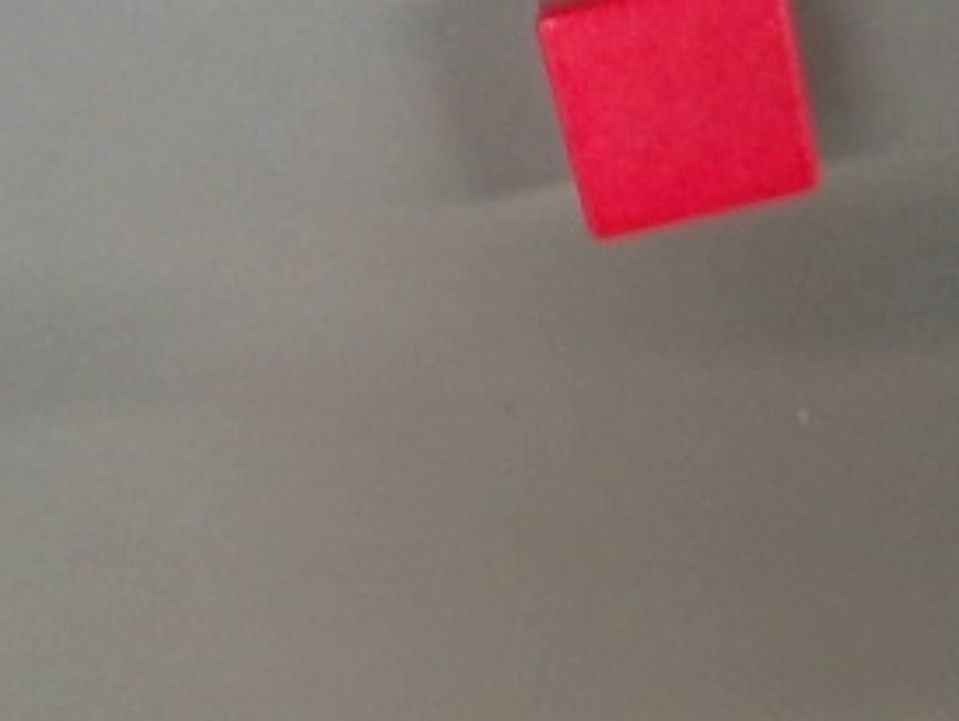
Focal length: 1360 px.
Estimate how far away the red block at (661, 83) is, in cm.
27.4
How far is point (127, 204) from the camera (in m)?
0.340
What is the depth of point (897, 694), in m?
0.399
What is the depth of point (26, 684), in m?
0.405
